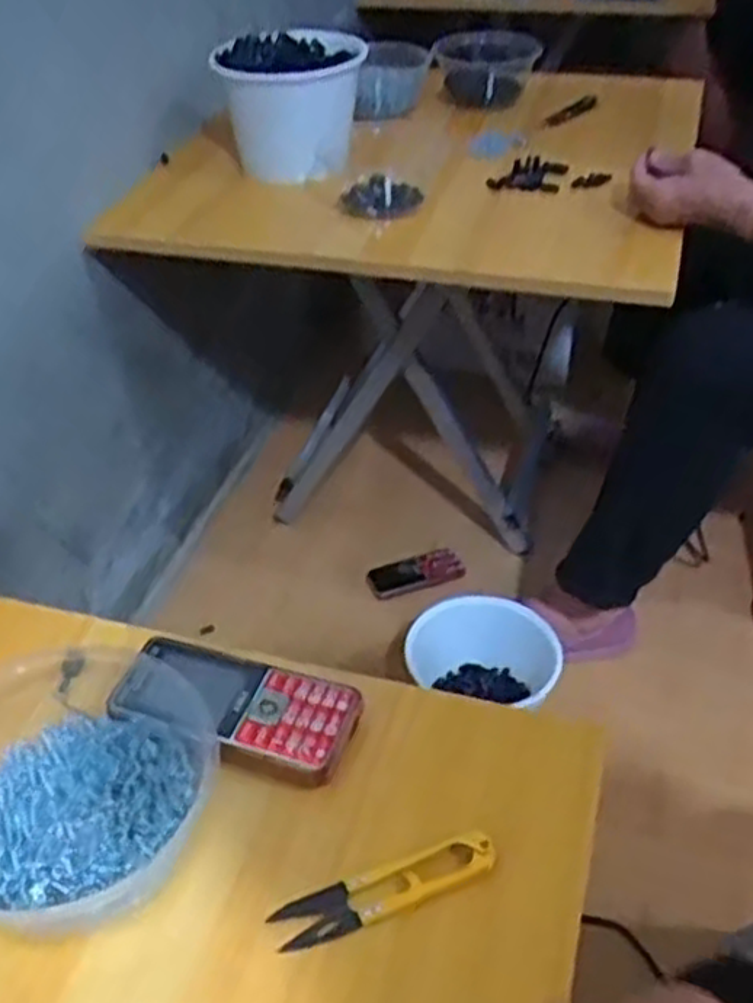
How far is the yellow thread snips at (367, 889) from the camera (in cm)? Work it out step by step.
Edge pixels: (279, 946), (496, 860)
Real size ≈ 10.6 cm
Apparent size = sqrt((496 - 279)^2 + (946 - 860)^2) = 233 px
Focal length ≈ 960 px
Depth = focal length * real size / apparent size = 960 * 10.6 / 233 = 43.7 cm
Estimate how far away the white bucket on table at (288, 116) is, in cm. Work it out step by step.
Edge pixels: (209, 57), (366, 57)
Real size ≈ 17.8 cm
Apparent size = 366 - 209 = 157 px
Depth = focal length * real size / apparent size = 960 * 17.8 / 157 = 108.8 cm
